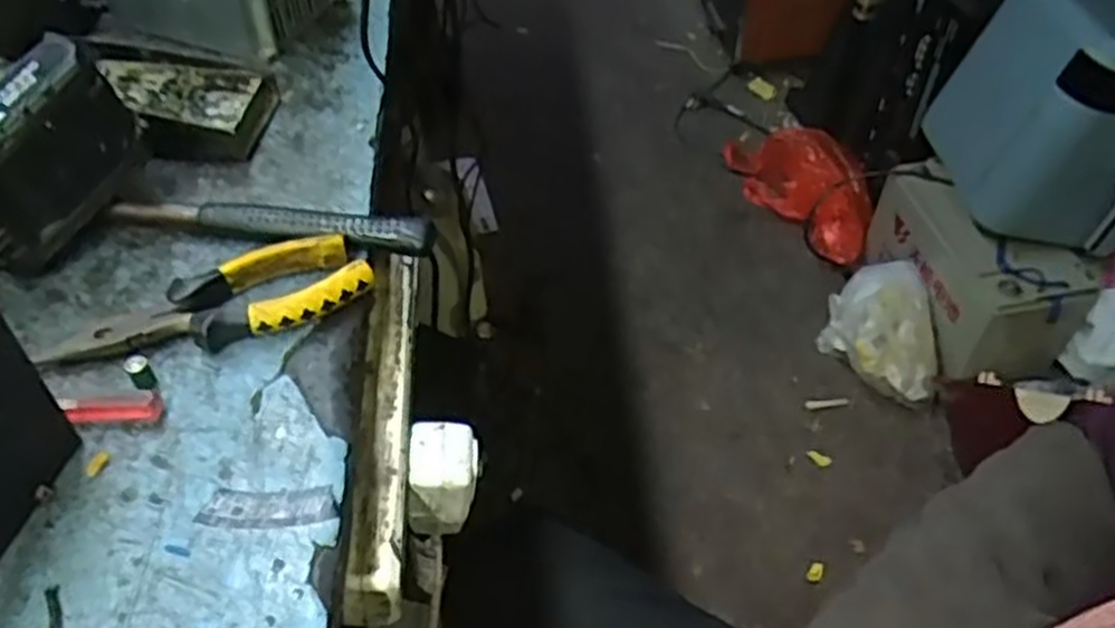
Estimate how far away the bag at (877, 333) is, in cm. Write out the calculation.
Edges: (908, 261), (908, 405)
True span across the view ≈ 22.5 cm
Span in pixels = 405 - 261 = 144 px
Focal length ≈ 880 px
Distance = focal length × true span / span in pixels = 880 × 22.5 / 144 = 137.5 cm
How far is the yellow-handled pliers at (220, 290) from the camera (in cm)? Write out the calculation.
Edges: (39, 366), (364, 258)
True span across the view ≈ 16.9 cm
Span in pixels = √((364 - 39)² + (366 - 258)²) = 342 px
Distance = focal length × true span / span in pixels = 880 × 16.9 / 342 = 43.5 cm
